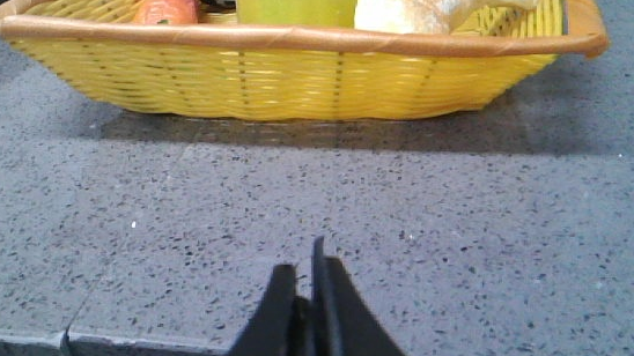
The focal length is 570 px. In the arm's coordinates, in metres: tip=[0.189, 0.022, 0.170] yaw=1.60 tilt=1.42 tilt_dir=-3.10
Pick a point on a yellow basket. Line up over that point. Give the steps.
Yellow basket: at (279, 78)
Where the gripper would land: below the picture
Gap right in the picture: about -0.015 m
Gap up in the picture: about 0.175 m
Picture right, in the arm's axes = (cos(yaw), sin(yaw)) = (cos(1.60), sin(1.60)) = (-0.029, 1.000)
Picture up, in the arm's axes = (-sin(yaw), cos(yaw)) = (-1.000, -0.029)
Move = gap right * picture right + gap up * picture up = -0.015 * (-0.029, 1.000) + 0.175 * (-1.000, -0.029) = (-0.175, -0.020) m
New position = tip + move = (0.189, 0.022) + (-0.175, -0.020) = (0.014, 0.002) m
Length of the move = sqrt((-0.175)^2 + (-0.020)^2) = 0.176 m
Lined up before the move (within 0.02 m)? 0.176 >= 0.02, so no
